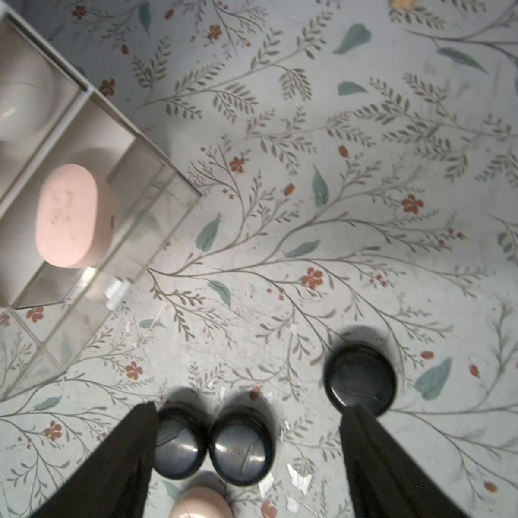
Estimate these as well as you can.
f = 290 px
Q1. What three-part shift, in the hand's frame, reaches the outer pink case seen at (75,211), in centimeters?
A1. 10.6 centimetres left, 3.2 centimetres up, 10.1 centimetres forward

